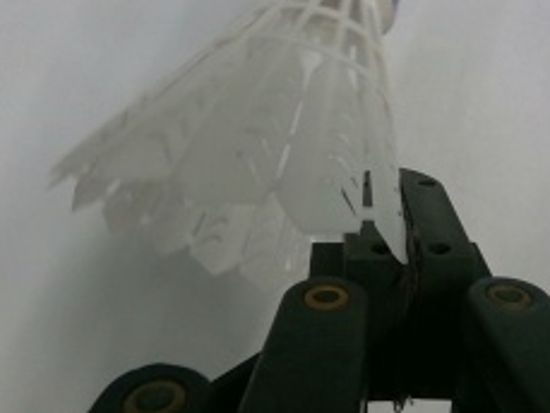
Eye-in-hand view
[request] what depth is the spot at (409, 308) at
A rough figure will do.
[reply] It's 8 cm away.
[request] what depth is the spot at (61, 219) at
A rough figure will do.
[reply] It's 19 cm away.
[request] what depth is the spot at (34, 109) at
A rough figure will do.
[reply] It's 19 cm away.
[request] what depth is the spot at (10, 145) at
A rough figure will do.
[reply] It's 19 cm away.
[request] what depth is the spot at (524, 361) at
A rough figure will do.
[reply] It's 6 cm away.
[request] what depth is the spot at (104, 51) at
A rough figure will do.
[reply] It's 19 cm away.
